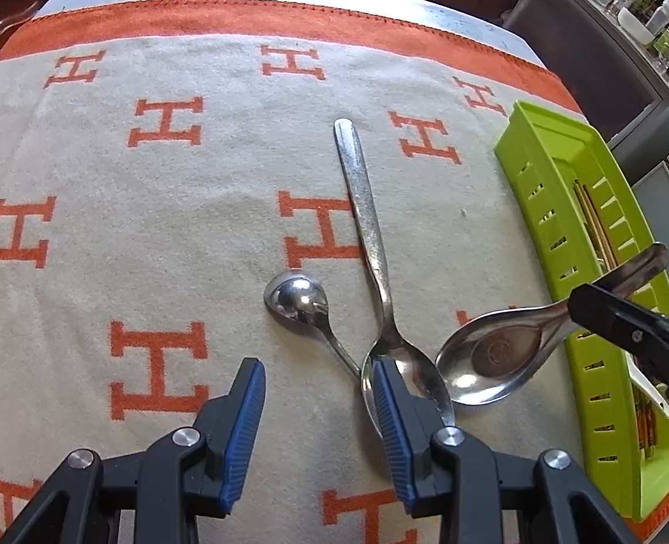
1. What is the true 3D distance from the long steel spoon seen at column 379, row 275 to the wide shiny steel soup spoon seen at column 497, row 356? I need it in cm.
Around 7.2 cm.
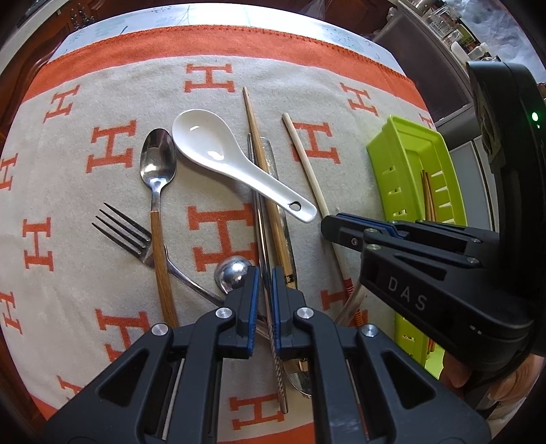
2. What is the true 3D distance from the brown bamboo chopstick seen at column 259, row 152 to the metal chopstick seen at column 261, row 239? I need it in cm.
Around 6.4 cm.
